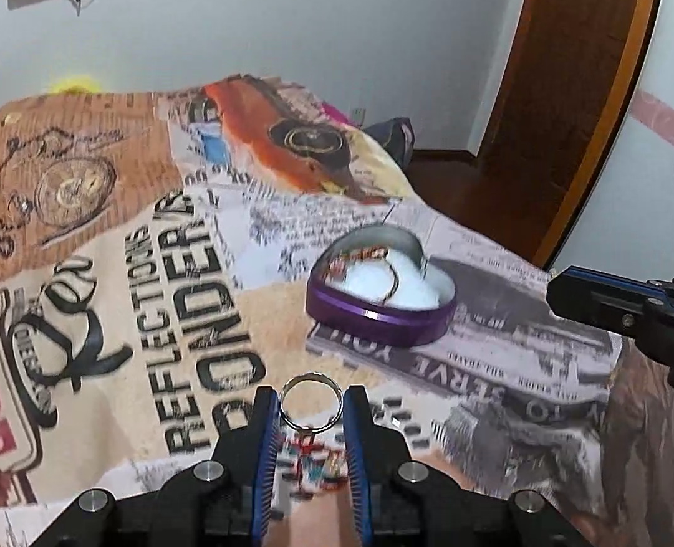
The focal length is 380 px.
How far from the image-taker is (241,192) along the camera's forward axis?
445 mm

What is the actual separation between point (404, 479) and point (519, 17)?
90.48 inches

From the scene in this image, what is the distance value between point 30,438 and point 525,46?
2.298 metres

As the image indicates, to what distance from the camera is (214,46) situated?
1179 millimetres

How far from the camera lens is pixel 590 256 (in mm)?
1081

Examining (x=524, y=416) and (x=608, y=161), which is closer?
(x=524, y=416)

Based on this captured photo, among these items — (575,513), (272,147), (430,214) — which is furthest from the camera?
(272,147)

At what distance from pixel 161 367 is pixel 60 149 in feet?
1.554

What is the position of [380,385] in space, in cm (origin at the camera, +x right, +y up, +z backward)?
(2.6, -6.7, -22.2)

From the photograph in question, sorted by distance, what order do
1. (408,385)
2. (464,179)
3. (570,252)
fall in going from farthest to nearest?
(464,179), (570,252), (408,385)

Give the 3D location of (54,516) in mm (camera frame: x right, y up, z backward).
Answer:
(-146, -124, -128)

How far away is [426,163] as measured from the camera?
2081 millimetres

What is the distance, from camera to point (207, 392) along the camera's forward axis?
201 mm

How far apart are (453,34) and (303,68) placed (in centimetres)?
83.3

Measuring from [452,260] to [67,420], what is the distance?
1.039 feet

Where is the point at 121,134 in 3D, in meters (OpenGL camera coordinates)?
(-0.335, 0.229, -0.511)

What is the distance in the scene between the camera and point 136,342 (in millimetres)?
217

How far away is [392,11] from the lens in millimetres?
1394

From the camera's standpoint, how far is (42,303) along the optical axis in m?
0.233

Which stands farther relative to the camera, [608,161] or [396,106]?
[396,106]

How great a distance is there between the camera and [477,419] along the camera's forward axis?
20.5 cm

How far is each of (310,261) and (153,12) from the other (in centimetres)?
126.5
